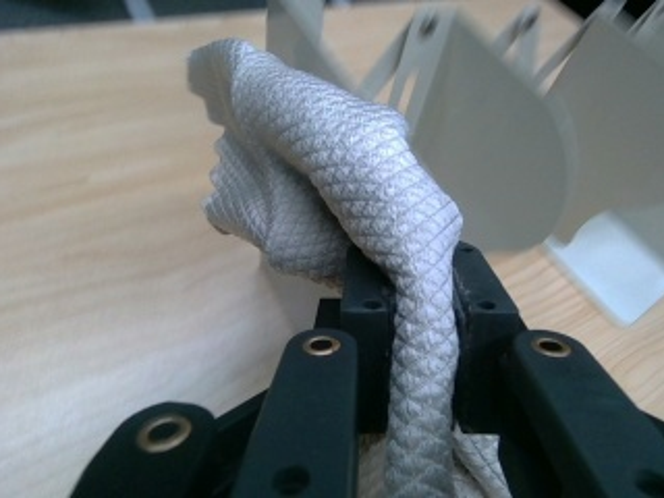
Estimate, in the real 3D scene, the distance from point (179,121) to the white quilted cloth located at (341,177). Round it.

Roughly 29 centimeters.

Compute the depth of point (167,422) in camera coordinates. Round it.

Roughly 6 centimeters.

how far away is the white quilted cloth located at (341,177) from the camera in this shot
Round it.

Roughly 10 centimeters.

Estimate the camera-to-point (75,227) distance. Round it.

Roughly 28 centimeters.

